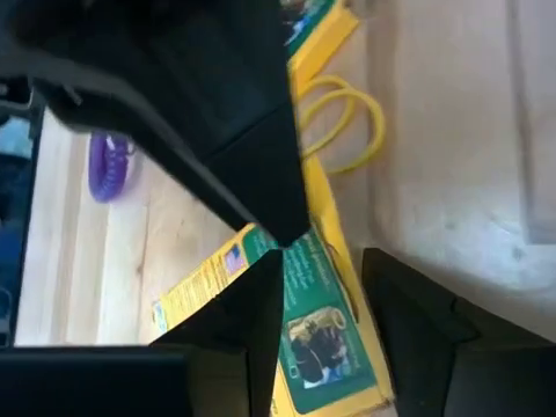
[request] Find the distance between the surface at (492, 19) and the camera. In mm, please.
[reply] 103 mm
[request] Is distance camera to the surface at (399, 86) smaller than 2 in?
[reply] no
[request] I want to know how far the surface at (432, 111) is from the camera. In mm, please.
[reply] 110 mm
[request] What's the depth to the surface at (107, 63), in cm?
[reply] 6.9 cm
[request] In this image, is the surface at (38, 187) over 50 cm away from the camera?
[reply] no
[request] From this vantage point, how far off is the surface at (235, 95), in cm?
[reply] 8.4 cm
